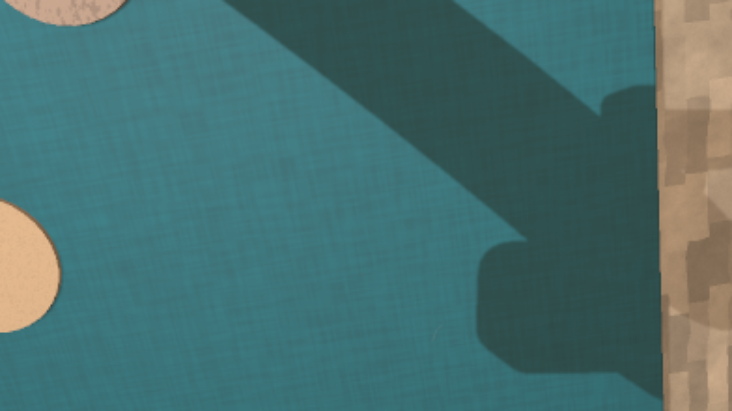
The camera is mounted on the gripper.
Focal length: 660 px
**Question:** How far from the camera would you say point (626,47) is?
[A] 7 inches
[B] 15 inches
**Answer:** B

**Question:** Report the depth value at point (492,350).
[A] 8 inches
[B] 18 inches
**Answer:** B

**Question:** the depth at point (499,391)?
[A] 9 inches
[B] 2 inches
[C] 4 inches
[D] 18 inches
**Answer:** D

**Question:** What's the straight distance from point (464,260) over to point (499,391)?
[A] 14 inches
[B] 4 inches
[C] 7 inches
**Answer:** B

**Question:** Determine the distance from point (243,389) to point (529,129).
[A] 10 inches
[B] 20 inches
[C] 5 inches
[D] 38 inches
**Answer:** A

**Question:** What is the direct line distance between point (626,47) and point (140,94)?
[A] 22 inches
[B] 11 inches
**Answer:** B

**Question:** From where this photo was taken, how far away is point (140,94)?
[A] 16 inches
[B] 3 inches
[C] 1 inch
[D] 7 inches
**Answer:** A

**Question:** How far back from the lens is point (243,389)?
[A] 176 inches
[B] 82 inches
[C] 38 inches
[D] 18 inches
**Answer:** D

